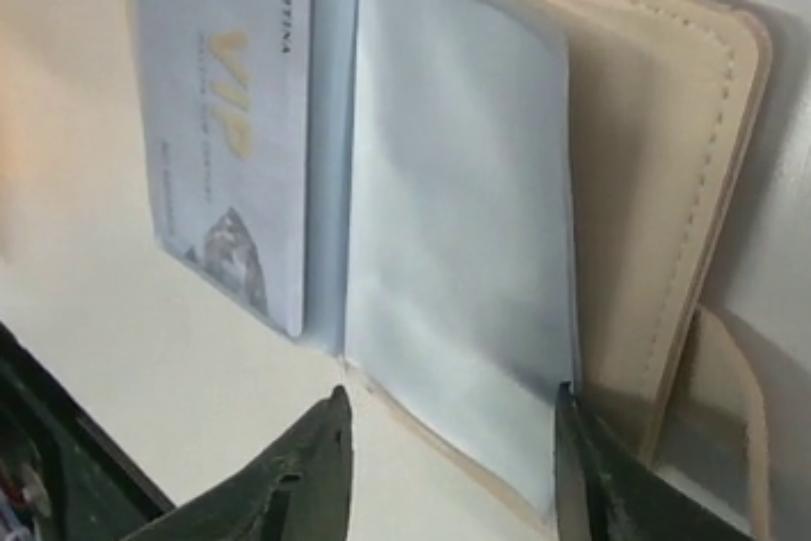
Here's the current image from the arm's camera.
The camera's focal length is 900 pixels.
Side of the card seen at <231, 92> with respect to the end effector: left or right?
left
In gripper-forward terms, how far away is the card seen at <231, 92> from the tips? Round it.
about 0.07 meters
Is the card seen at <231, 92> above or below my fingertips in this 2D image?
above
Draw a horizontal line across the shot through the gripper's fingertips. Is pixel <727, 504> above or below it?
below
